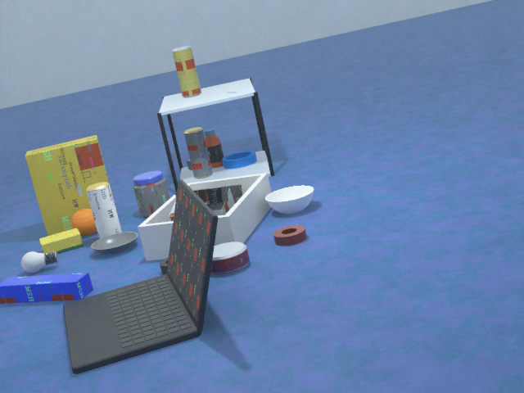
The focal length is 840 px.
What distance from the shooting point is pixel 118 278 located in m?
1.663

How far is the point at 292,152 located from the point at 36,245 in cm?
77.9

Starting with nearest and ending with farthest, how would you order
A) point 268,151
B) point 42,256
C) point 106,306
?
point 106,306 → point 42,256 → point 268,151

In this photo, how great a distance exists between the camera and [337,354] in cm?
116.6

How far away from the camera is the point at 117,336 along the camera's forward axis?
1.352 meters

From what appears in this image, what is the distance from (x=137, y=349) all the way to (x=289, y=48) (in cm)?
401.2

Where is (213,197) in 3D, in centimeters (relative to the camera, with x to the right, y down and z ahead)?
(-9.9, 0.2, 170.6)

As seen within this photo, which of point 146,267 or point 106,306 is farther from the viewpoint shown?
point 146,267

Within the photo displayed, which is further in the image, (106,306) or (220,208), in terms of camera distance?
(220,208)

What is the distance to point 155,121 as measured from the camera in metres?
3.474

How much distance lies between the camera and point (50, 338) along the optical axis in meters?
1.436

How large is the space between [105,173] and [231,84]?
0.519 meters

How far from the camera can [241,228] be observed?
5.636 ft

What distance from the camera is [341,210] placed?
1789 millimetres

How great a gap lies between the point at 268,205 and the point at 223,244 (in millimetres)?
312

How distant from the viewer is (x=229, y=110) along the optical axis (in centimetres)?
336.5

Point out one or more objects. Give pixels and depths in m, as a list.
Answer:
- bulb [38, 260]: 1.796 m

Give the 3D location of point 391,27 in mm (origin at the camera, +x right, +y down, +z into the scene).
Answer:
(787, -1025, 5092)
